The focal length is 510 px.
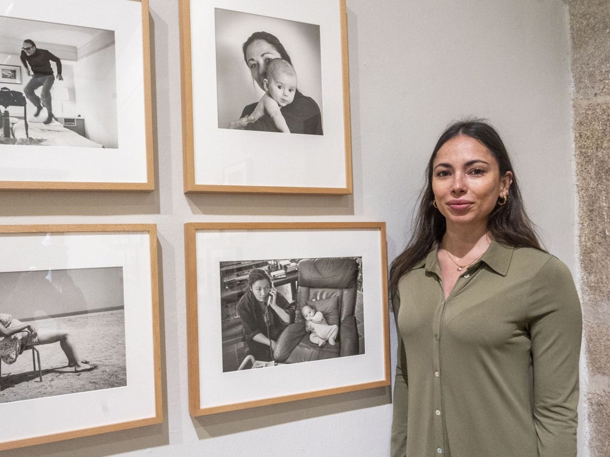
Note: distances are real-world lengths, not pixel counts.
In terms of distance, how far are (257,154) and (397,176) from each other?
389 millimetres

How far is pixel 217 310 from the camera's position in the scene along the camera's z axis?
107 centimetres

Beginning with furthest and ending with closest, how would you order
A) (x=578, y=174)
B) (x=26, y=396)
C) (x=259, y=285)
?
(x=578, y=174)
(x=259, y=285)
(x=26, y=396)

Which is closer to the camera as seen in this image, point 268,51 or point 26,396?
point 26,396

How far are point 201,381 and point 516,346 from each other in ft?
2.16

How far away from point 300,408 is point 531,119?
40.9 inches

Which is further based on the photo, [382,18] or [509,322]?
[382,18]

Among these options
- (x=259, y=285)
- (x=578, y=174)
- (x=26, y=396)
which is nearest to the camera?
(x=26, y=396)

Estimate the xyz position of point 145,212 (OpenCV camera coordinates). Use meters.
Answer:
(-0.32, -0.03, 1.03)

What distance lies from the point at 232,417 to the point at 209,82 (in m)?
0.72

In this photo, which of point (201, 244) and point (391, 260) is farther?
point (391, 260)

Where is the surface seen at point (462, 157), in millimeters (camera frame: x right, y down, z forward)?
(342, -154, 1101)

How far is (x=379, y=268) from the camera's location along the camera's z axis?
125cm

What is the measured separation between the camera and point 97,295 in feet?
3.18

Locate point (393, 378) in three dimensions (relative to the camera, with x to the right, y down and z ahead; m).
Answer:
(0.23, 0.38, 1.29)

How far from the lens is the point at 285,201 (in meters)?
1.16

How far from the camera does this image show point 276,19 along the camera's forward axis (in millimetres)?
1148

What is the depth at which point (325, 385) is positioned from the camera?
3.87 ft

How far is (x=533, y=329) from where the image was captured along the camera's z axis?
1045 millimetres

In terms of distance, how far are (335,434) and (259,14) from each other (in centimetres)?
99

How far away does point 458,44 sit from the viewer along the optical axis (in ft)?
4.51

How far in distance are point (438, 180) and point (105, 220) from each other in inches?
28.2

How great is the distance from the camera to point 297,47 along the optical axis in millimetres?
1163
